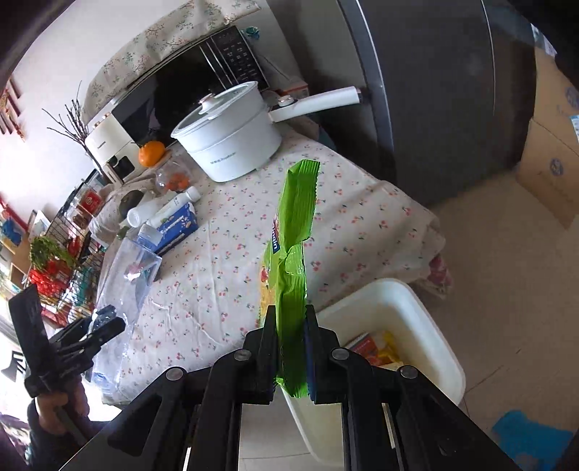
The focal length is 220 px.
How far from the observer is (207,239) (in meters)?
0.424

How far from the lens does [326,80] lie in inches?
20.34

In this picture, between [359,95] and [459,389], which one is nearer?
[459,389]

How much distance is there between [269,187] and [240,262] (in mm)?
172

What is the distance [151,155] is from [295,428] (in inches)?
31.76

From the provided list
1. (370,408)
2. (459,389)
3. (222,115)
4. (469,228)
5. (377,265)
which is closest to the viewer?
(370,408)

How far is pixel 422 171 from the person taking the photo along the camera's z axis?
47.1 centimetres

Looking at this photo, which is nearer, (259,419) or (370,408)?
(370,408)

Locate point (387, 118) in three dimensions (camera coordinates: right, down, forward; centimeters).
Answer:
(19.6, -27.9, 36.3)

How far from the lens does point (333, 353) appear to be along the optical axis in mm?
77

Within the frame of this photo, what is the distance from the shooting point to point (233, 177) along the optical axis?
481mm

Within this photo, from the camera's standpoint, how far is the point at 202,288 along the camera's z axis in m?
0.358

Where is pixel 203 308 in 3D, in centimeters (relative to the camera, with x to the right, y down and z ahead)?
(-14.2, 8.7, 33.4)

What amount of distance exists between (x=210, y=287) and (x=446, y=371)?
38.7 centimetres

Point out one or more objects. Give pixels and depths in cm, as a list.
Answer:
- white bin (423,322): 26.1 cm

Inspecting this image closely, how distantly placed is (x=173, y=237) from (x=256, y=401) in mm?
461

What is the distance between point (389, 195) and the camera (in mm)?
308

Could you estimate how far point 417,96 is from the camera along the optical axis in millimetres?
312
